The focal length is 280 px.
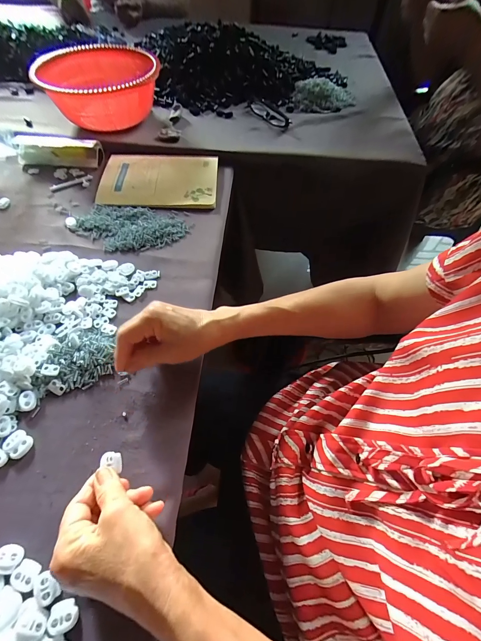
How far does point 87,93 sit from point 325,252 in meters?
0.580

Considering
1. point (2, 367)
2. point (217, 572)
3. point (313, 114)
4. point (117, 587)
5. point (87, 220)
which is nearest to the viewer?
point (117, 587)

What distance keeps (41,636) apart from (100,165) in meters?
0.668

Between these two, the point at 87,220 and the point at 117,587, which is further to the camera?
the point at 87,220

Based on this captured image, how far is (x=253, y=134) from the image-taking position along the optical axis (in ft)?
2.047

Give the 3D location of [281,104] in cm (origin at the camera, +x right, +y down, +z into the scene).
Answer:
(9.7, -51.8, 69.3)

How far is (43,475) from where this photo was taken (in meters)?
0.274

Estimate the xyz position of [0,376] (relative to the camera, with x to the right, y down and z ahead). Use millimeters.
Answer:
(-268, 62, 311)

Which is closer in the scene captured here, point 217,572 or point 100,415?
point 100,415

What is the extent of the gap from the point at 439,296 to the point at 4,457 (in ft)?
1.510

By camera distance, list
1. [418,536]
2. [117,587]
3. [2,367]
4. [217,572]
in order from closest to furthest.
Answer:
[117,587], [418,536], [2,367], [217,572]

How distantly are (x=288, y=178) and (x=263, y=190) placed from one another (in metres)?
0.061

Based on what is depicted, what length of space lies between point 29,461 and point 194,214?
40.8cm

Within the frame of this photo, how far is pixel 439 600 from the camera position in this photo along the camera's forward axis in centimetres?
17.9

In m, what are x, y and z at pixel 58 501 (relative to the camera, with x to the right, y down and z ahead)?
(-0.172, 0.171, 0.261)

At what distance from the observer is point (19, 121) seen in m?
0.619

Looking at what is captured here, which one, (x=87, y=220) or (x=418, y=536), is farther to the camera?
(x=87, y=220)

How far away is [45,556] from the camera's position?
0.783ft

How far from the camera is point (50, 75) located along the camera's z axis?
2.150ft

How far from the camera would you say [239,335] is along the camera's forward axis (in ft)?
1.061

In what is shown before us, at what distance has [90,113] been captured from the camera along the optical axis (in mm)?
552

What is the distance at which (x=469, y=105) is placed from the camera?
0.668 metres

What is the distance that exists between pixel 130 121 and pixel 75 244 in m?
0.331
